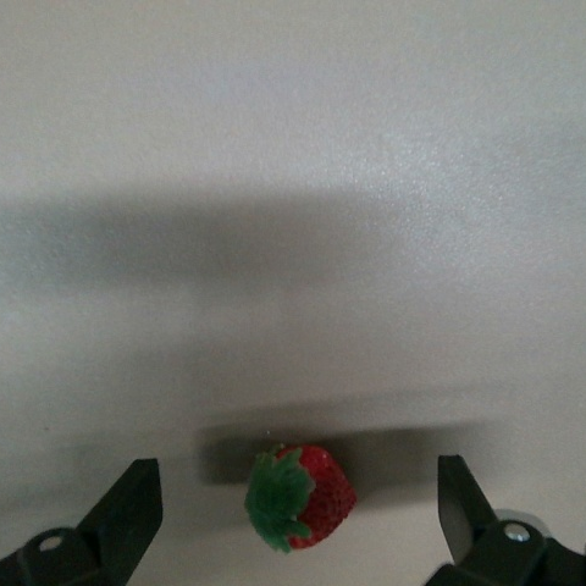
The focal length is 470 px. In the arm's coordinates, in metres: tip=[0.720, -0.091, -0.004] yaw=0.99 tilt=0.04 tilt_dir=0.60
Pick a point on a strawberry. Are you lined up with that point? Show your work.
Strawberry: at (299, 499)
Spot straight below the gripper: (300, 466)
Offset right in the image: about 0.000 m
Offset up in the image: about 0.001 m
Image right, in the arm's axes = (cos(yaw), sin(yaw)) = (cos(0.99), sin(0.99)) = (0.549, 0.836)
Image up, in the arm's axes = (-sin(yaw), cos(yaw)) = (-0.836, 0.549)
Move = offset right * image right + offset up * image up = 0.000 * (0.549, 0.836) + 0.001 * (-0.836, 0.549) = (-0.001, 0.001) m
Goal = tip + move = (0.720, -0.091) + (-0.001, 0.001) = (0.719, -0.090) m
Length of the move = sqrt((-0.001)^2 + 0.001^2) = 0.001 m
Lined up (within 0.02 m)? 0.001 < 0.02, so yes
